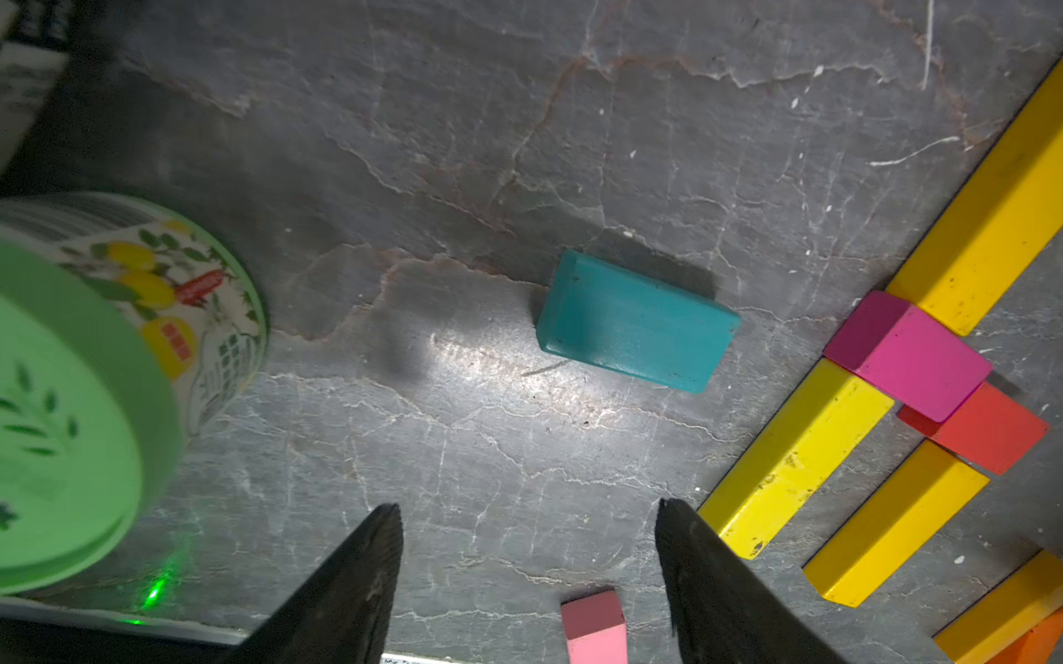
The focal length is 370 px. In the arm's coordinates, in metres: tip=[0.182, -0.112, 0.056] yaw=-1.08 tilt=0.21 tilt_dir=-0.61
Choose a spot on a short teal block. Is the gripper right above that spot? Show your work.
Short teal block: pixel (636, 322)
Spot straight below the gripper: (506, 415)
Gap right in the picture ≈ 0.040 m
Gap up in the picture ≈ 0.039 m
Picture right, in the arm's axes = (cos(yaw), sin(yaw)) = (cos(-1.08), sin(-1.08)) = (0.471, -0.882)
Picture up, in the arm's axes = (-sin(yaw), cos(yaw)) = (0.882, 0.471)
Move = gap right × picture right + gap up × picture up = 0.040 × (0.471, -0.882) + 0.039 × (0.882, 0.471) = (0.053, -0.017) m
Target = tip + move = (0.182, -0.112) + (0.053, -0.017) = (0.235, -0.129) m
Distance to move = √(0.053² + (-0.017)²) = 0.056 m
Lined up (within 0.02 m)? 0.056 ≥ 0.02, so no
